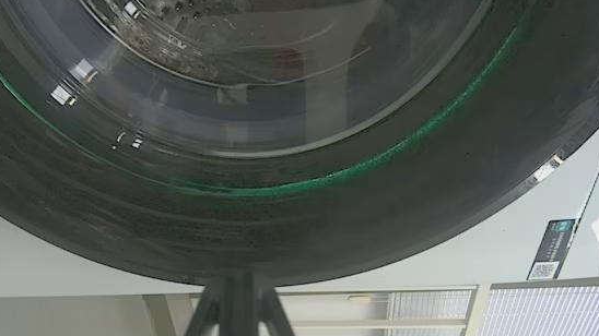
I want to know how far point (584, 230) is from the camera. roughly 0.45m
How far does point (382, 52) sit from point (289, 134)? roughly 0.08m
distance from point (214, 136) to point (219, 211)? roughly 0.05m
How far off is point (148, 217) from whoever took this picture? roughly 0.38m
